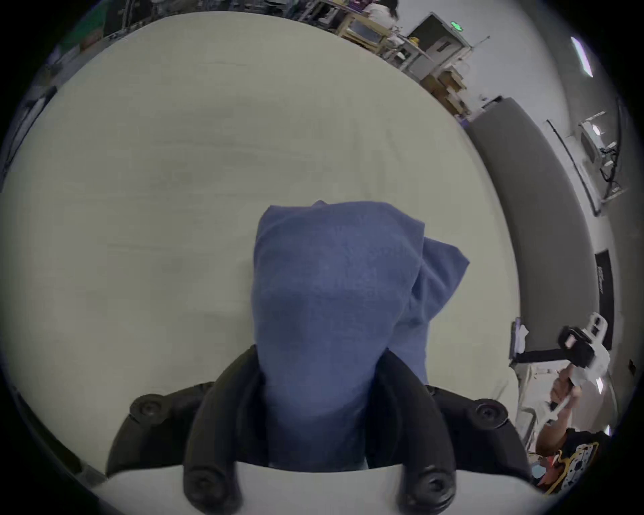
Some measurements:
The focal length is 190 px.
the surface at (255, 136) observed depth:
17.9 cm
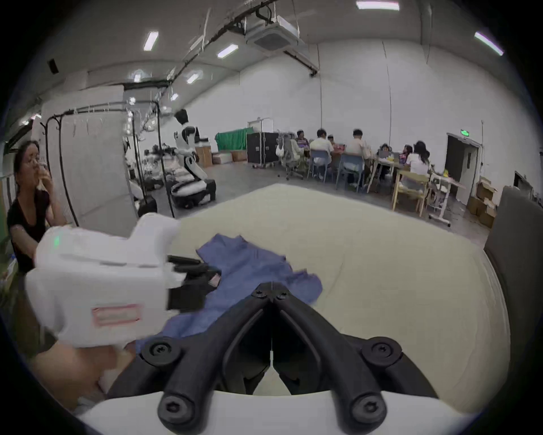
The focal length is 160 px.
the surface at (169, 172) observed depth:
273.7 cm
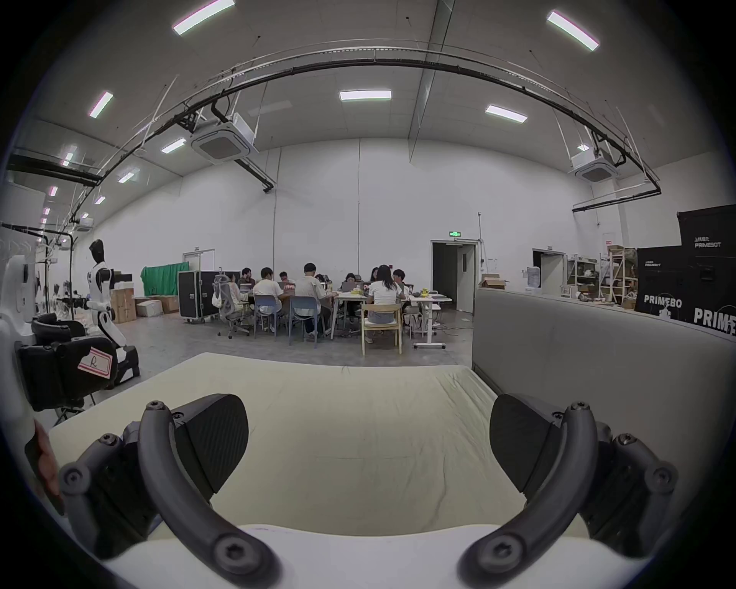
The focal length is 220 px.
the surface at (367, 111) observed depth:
443.3 cm
